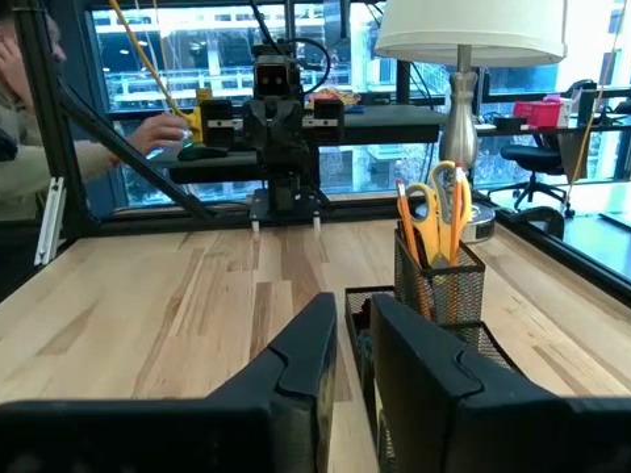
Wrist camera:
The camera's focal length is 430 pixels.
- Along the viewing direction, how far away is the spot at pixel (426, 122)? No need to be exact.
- The spot at pixel (426, 122) sits about 105 centimeters away.
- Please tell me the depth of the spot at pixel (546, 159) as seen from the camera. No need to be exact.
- Approximately 319 centimeters.
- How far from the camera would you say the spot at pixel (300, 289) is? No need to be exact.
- 52 centimeters or so.
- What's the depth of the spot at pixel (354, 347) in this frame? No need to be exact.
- Approximately 40 centimeters.
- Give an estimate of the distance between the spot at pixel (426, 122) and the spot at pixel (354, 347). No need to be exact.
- Best guess: 79 centimeters.
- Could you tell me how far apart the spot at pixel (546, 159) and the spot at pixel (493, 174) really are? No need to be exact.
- Approximately 42 centimeters.
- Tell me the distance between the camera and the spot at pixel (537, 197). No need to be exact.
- About 350 centimeters.
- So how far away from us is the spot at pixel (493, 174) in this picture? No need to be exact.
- About 352 centimeters from the camera.
